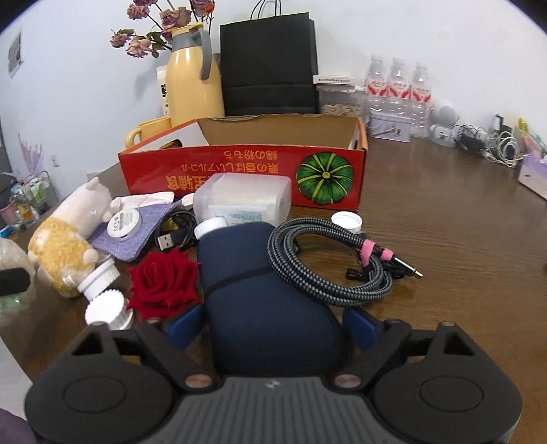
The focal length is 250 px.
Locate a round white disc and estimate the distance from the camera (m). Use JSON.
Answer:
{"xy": [123, 222], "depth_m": 0.231}

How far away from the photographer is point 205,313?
0.490ft

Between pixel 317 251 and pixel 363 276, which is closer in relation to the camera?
pixel 363 276

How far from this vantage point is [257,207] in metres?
0.21

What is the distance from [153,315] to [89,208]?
0.15 m

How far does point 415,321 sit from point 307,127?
1.256ft

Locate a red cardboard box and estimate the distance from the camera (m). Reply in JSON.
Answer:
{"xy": [241, 168], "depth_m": 0.263}

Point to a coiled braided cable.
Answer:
[325, 260]

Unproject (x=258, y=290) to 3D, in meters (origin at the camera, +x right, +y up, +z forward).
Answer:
(-0.009, -0.025, 0.145)

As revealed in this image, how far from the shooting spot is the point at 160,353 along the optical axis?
0.07 metres

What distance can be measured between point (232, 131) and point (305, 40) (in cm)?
30.5

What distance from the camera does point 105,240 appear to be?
0.740 ft

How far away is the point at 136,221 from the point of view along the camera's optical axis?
0.760ft

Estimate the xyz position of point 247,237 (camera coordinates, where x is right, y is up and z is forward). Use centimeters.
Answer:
(-1.9, 0.7, 18.7)

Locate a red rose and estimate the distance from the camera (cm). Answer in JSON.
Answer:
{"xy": [164, 283], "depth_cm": 15.4}

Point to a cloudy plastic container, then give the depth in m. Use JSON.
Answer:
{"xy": [243, 198], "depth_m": 0.219}

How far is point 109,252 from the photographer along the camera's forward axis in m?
0.21

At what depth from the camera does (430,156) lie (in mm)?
438

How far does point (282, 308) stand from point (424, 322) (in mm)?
101

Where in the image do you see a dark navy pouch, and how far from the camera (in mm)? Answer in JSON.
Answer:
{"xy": [260, 290], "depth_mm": 145}

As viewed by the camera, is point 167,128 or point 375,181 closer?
point 375,181

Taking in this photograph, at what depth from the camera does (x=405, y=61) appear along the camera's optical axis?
48.7 cm

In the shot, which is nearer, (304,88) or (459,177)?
(459,177)
